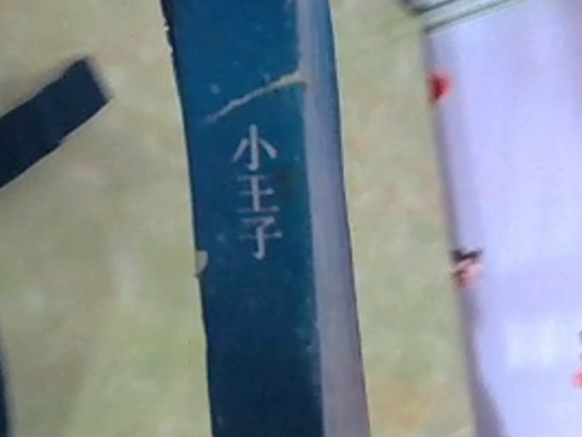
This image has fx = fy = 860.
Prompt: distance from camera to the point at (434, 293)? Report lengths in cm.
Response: 69.8 cm

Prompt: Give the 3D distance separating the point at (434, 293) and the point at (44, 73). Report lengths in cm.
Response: 40.1 cm

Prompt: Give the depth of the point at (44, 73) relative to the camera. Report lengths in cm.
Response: 39.6 cm

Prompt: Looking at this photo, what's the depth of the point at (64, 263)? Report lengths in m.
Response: 0.381 m

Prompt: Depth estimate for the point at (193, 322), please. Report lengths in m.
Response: 0.445 m

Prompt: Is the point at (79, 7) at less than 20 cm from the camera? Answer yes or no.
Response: No

